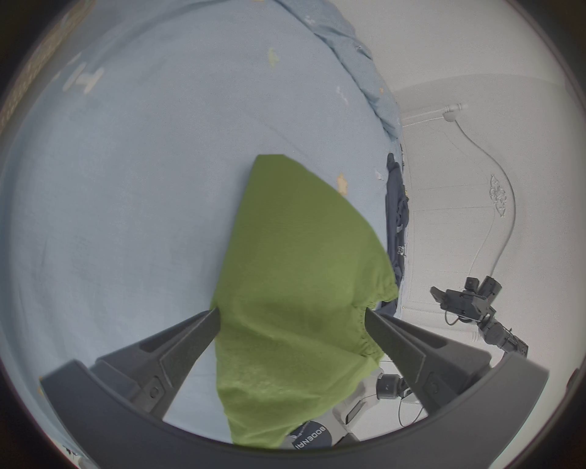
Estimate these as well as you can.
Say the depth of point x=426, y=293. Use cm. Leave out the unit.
62.1
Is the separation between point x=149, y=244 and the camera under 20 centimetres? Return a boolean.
True
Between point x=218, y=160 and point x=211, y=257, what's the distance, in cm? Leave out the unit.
7.7
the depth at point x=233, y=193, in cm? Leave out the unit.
12.3
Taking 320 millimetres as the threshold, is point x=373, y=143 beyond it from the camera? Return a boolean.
True
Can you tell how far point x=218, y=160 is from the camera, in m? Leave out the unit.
0.112
